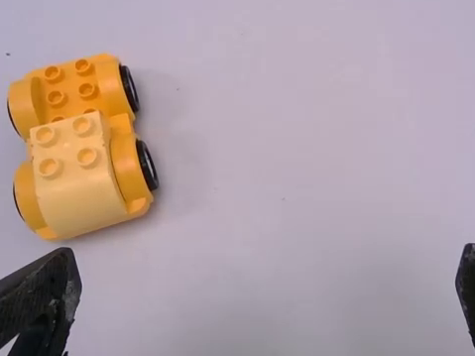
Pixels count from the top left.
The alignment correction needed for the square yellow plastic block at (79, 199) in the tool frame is 8.2 centimeters left and 3.0 centimeters down.
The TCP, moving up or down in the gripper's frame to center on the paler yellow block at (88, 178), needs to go 2.1 centimeters down.
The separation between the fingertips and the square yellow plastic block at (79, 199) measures 11.0 centimeters.
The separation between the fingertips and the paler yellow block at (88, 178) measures 10.8 centimeters.
